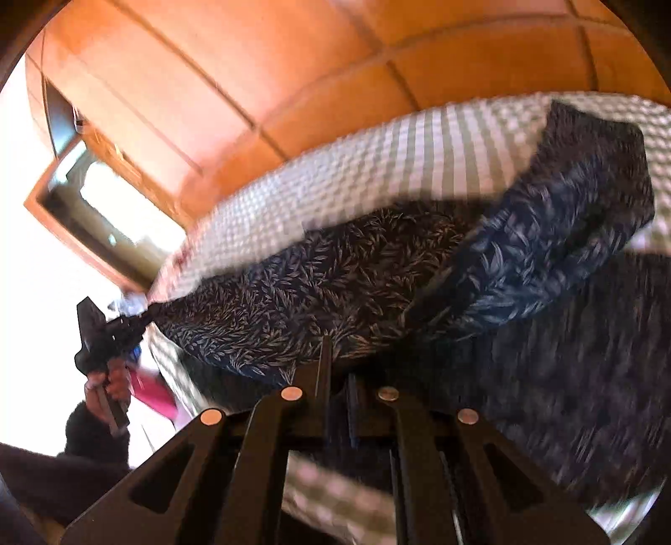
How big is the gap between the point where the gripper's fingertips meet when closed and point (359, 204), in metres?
0.206

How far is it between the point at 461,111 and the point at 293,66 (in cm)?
34.6

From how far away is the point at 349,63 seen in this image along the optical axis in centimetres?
35.8

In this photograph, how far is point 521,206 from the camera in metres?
0.096

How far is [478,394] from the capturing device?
119 mm

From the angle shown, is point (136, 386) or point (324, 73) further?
point (136, 386)

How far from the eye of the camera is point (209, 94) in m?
0.487

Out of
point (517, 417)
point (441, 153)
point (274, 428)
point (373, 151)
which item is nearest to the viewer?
point (274, 428)

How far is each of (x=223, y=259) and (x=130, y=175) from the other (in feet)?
7.226

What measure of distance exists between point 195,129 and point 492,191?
799mm

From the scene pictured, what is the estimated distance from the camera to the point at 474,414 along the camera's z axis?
2.44 inches

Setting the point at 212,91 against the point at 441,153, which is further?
the point at 212,91

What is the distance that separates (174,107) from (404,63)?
64.4cm

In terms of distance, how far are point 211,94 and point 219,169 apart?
306 millimetres

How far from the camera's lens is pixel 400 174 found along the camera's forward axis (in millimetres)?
276

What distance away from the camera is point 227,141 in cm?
63.6

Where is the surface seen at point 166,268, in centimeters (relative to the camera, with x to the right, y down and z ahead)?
(-63.1, -4.9, 84.4)

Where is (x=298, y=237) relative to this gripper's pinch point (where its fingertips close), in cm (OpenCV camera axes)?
(-4.6, -9.4, 20.2)

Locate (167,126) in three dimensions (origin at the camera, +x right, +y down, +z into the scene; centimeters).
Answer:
(-54.1, -50.8, 61.1)

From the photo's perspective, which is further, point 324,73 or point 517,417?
point 324,73

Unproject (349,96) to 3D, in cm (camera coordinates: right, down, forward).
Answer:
(3.4, -37.3, 42.7)

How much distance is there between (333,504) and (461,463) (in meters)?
0.129

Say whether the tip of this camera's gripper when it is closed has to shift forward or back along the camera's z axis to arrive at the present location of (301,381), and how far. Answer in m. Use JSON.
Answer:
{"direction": "back", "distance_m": 0.043}

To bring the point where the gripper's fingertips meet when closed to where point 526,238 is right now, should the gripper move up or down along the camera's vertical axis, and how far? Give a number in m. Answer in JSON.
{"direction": "up", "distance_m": 0.056}

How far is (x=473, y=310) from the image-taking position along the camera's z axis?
11.1cm

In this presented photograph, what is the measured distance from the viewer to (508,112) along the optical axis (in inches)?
8.58

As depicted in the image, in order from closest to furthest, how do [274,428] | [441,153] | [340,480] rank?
[274,428] < [340,480] < [441,153]
